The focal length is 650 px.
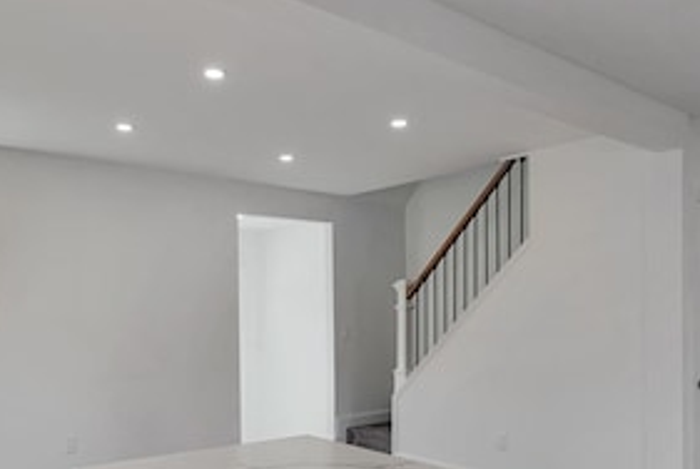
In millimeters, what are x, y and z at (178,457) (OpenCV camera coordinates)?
(-570, 735, 2038)

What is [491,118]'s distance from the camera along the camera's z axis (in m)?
3.89

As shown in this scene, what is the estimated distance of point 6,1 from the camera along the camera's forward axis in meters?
2.36

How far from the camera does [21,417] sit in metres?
4.26

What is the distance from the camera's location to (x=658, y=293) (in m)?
3.91

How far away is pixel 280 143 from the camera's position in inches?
171

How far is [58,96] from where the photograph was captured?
11.0 feet

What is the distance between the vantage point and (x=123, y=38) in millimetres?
2696

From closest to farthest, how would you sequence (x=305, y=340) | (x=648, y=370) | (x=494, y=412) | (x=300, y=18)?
(x=300, y=18), (x=648, y=370), (x=494, y=412), (x=305, y=340)

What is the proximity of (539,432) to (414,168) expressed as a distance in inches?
84.3

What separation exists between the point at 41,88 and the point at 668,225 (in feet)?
11.5

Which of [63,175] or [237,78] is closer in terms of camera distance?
[237,78]

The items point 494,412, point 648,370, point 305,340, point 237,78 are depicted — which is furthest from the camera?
point 305,340

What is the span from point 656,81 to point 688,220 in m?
0.98

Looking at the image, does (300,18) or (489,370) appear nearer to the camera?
(300,18)

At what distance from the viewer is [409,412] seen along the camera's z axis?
5196 millimetres

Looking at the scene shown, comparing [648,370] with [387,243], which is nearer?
[648,370]

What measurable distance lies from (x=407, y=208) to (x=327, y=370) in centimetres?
195

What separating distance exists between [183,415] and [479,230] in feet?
9.33

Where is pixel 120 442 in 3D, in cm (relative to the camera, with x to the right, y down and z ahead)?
(-175, 159, 470)

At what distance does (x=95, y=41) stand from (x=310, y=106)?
3.95 feet

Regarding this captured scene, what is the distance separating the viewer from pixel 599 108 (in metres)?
3.24

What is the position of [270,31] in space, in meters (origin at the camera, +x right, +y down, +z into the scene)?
(-0.32, -0.78, 2.63)
